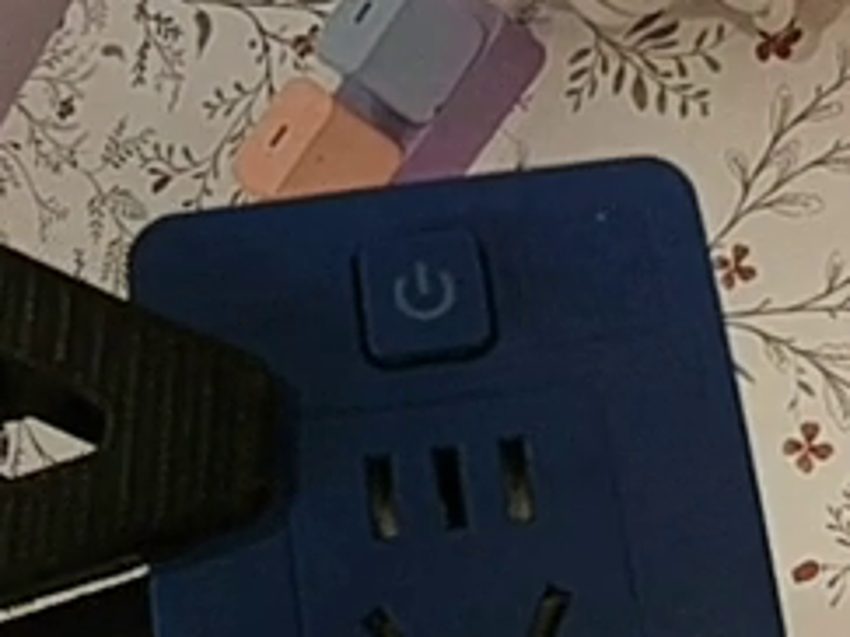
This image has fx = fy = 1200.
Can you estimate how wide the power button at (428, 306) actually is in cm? 1.2cm.
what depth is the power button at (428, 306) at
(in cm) 11.4cm.
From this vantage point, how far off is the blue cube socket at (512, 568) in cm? 10.7cm.
